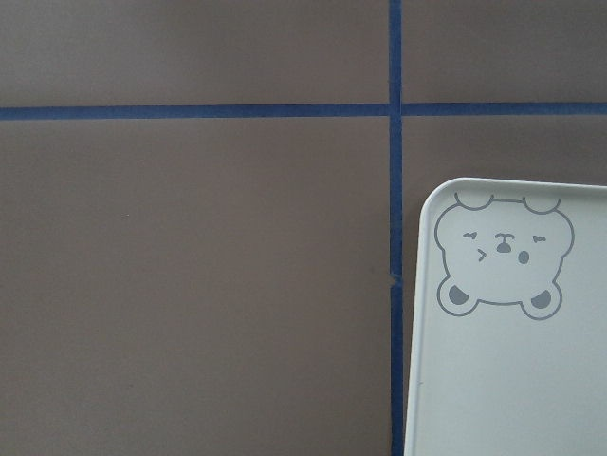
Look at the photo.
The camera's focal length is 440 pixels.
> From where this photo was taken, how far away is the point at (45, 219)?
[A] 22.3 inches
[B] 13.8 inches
B
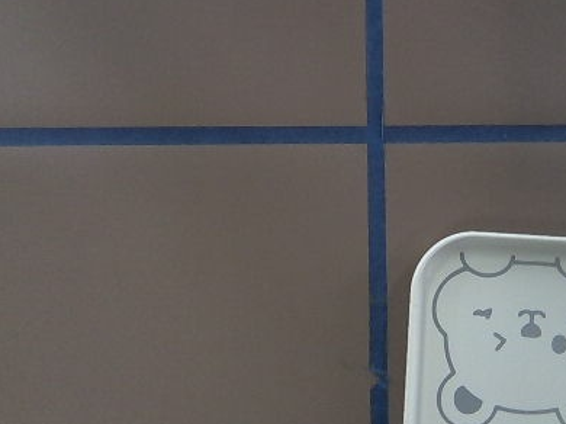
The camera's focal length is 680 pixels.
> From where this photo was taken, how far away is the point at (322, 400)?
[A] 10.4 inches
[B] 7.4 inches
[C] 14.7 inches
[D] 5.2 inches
C
